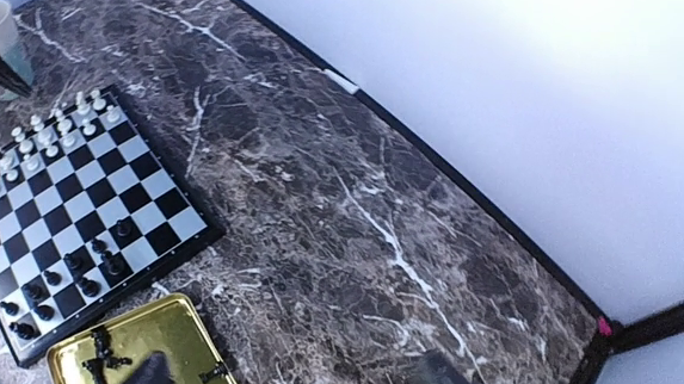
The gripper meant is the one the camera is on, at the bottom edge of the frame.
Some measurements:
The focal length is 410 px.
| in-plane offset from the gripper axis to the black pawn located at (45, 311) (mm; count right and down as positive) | (-262, 205) |
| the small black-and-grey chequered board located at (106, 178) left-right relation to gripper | left |
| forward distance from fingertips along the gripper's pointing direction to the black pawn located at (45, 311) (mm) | 195 |
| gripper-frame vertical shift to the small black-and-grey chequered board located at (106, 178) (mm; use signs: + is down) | 123 |
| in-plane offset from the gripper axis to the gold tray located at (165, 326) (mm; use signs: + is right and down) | (-135, 230) |
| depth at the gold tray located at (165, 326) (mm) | 390 |
